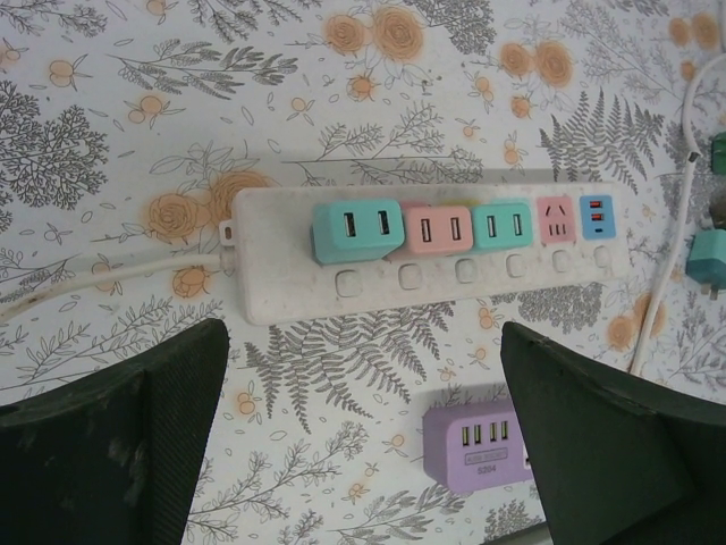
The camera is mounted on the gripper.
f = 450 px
Question: If a gradient fades the image to black at its bottom edge, which of the purple power strip located at [474, 451] or the white power strip located at [286, 286] would be dimmed more?
Answer: the purple power strip

Question: From the camera's view, which side of the purple power strip located at [474, 451] should I push, right or left, to slide it away from the white power strip located at [286, 286]?
Answer: left

Question: Seen from the camera, would moving rightward make the gripper's sideways miss of the purple power strip located at [474, 451] worse?
Answer: no

Question: Does a band rising from the image's bottom edge touch the purple power strip located at [474, 451] before it touches the teal plug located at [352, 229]?
Answer: yes

